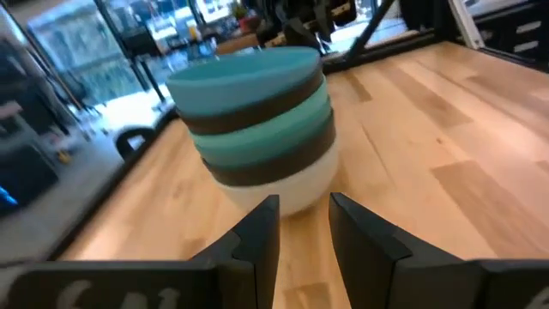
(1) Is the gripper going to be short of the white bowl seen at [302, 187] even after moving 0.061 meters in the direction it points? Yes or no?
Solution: yes
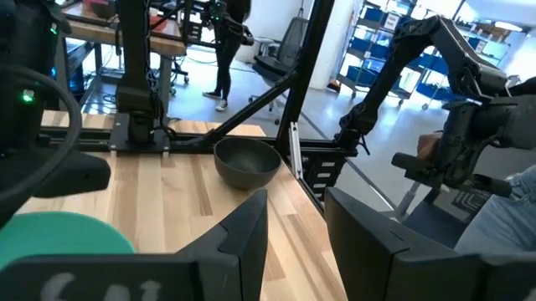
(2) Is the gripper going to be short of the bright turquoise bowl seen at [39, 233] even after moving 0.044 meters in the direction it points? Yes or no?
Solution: yes
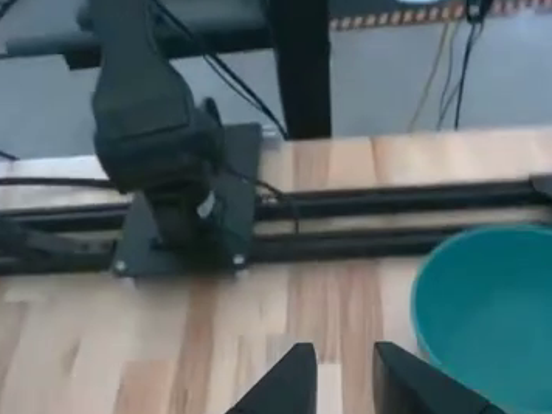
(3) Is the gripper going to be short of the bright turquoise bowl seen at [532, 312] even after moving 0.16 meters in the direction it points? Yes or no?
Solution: yes
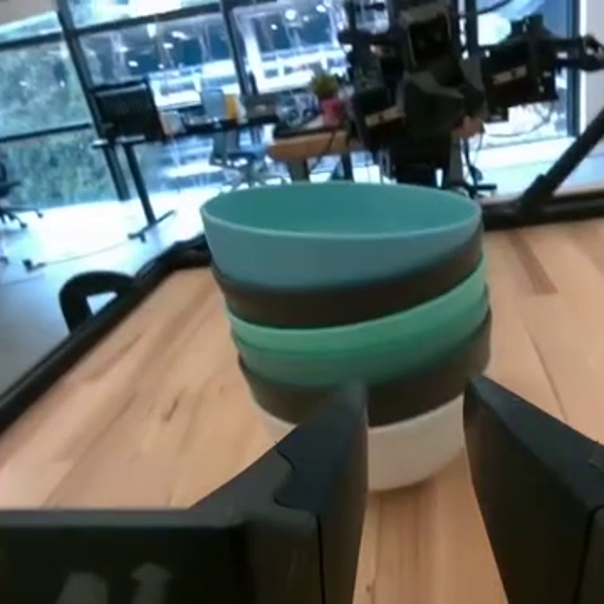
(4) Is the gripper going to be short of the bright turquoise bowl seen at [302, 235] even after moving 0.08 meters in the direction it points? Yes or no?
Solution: yes
